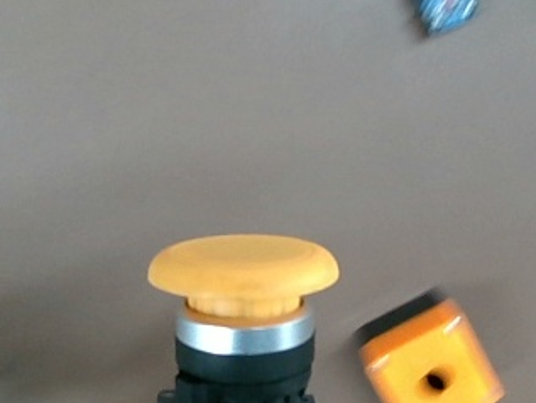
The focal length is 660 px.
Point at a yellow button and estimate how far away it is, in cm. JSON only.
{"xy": [229, 276], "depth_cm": 13.6}
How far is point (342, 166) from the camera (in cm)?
49.8
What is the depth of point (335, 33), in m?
0.47
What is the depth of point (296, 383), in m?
0.14
